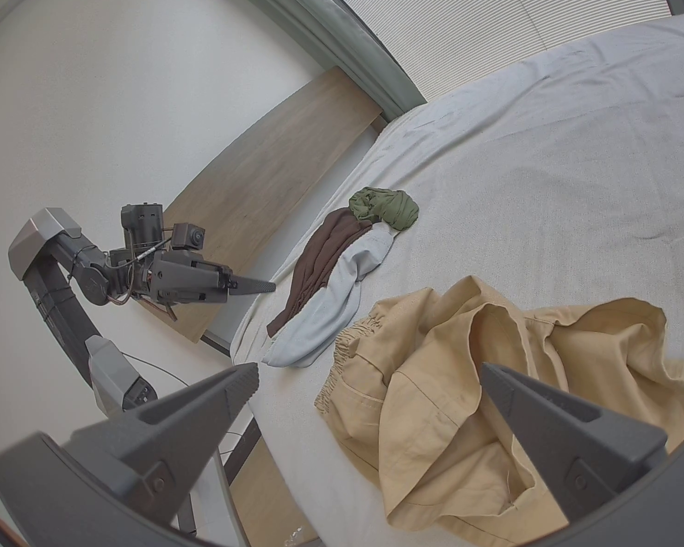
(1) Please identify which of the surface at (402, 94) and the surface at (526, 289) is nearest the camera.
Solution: Looks like the surface at (526, 289).
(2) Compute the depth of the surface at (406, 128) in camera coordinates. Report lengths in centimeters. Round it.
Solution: The depth is 94 cm.
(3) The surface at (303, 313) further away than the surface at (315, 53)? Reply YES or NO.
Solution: NO.
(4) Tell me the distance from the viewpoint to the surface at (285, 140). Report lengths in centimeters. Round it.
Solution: The surface at (285, 140) sits about 97 cm away.
